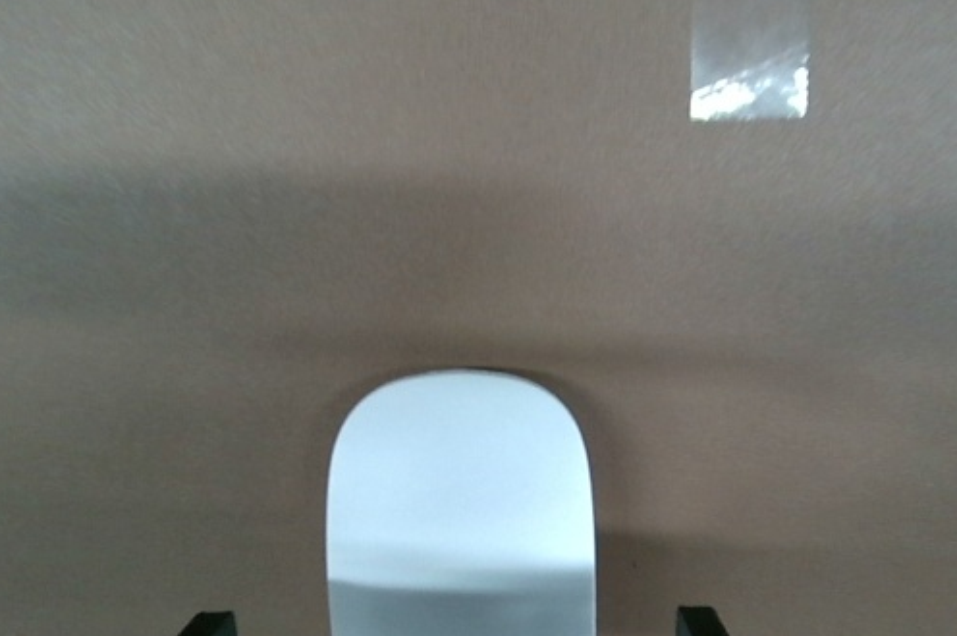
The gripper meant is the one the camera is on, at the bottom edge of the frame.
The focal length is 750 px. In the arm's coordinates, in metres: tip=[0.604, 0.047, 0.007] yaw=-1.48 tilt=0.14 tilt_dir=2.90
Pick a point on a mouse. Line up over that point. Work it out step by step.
Mouse: at (460, 517)
Going straight down, the gripper lands at: (461, 618)
Error right in the image: about 0.000 m
Error up in the image: about 0.023 m
Image right, in the arm's axes = (cos(yaw), sin(yaw)) = (cos(-1.48), sin(-1.48)) = (0.091, -0.996)
Image up, in the arm's axes = (-sin(yaw), cos(yaw)) = (0.996, 0.091)
Move = error right * image right + error up * image up = 0.000 * (0.091, -0.996) + 0.023 * (0.996, 0.091) = (0.023, 0.002) m
Goal = tip + move = (0.604, 0.047) + (0.023, 0.002) = (0.627, 0.049) m
Distance to move = sqrt(0.023^2 + 0.002^2) = 0.023 m
Already lined up (within 0.02 m)? 0.023 >= 0.02, so no
